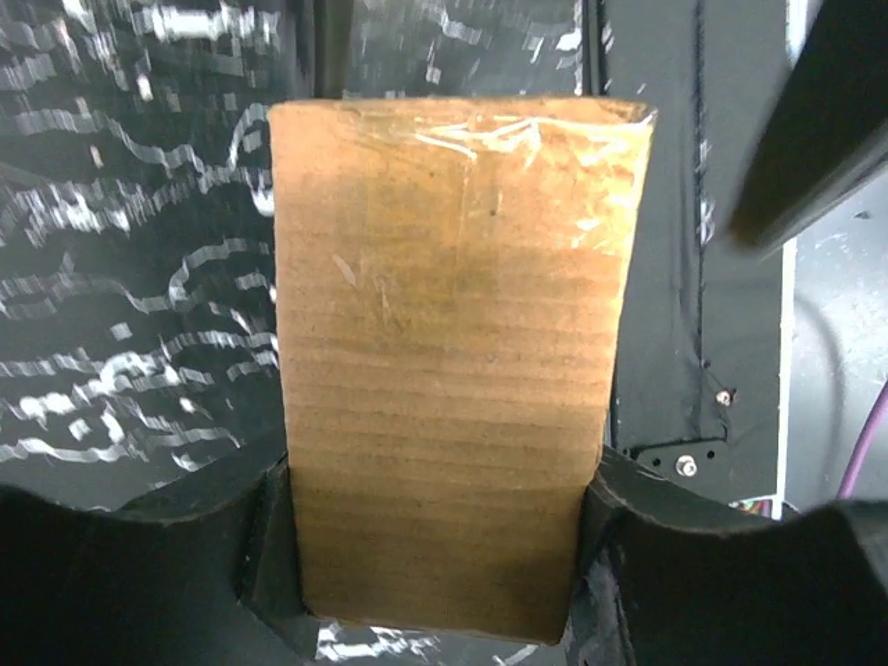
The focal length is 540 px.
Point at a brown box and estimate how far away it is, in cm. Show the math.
Location: (454, 232)
Edges: (282, 370), (612, 370)
Span in the image = 612 - 282 = 330 px
Real span ≈ 5.1 cm
Distance = focal length * real span / span in the image = 540 * 5.1 / 330 = 8.3 cm
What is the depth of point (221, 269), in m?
0.33
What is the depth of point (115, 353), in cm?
33.0
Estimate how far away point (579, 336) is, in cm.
8.0
